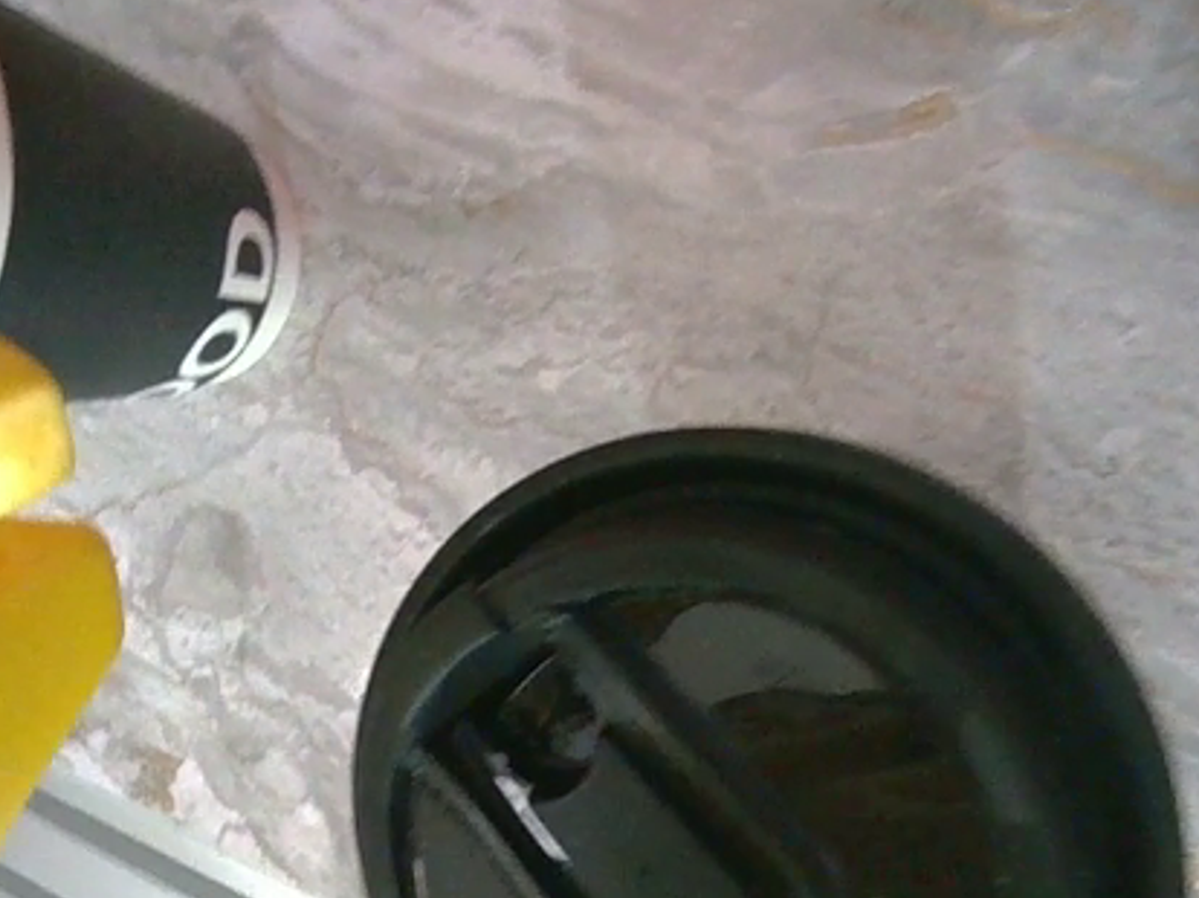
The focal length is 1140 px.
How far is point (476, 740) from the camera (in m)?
0.117
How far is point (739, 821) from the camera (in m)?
0.104
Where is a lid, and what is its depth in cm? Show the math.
Pixel: (774, 789)
Edge pixels: (354, 808), (1171, 780)
Span in the image = √((1171 - 354)² + (808 - 780)²) = 817 px
Physical span ≈ 8.1 cm
Depth = focal length · physical span / span in the image = 1140 · 8.1 / 817 = 11.3 cm
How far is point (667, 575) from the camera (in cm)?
10.5
